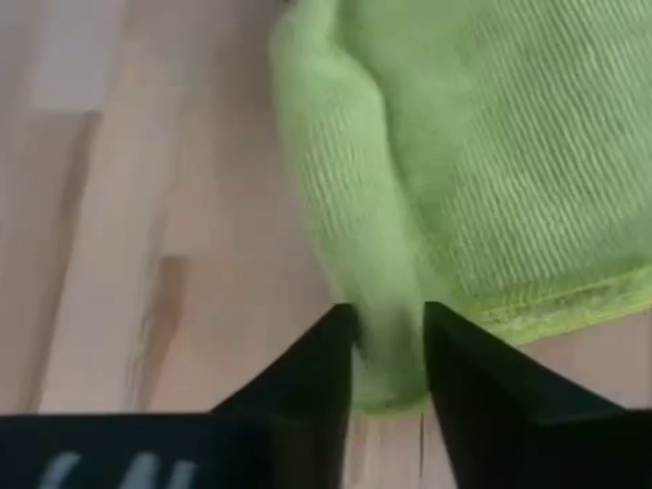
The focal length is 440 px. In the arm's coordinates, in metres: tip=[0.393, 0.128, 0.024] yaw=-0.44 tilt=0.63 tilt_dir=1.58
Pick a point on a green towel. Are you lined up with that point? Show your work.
Green towel: pixel (530, 137)
Spot straight below the gripper: (394, 322)
Error right in the image: about 0.039 m
Error up in the image: about 0.053 m
Image right, in the arm's axes = (cos(yaw), sin(yaw)) = (cos(-0.44), sin(-0.44)) = (0.905, -0.426)
Image up, in the arm's axes = (-sin(yaw), cos(yaw)) = (0.426, 0.905)
Move = error right * image right + error up * image up = 0.039 * (0.905, -0.426) + 0.053 * (0.426, 0.905) = (0.058, 0.031) m
Target = tip + move = (0.393, 0.128) + (0.058, 0.031) = (0.451, 0.159) m
Distance to move = sqrt(0.058^2 + 0.031^2) = 0.066 m
Lined up (within 0.02 m)? 0.066 >= 0.02, so no
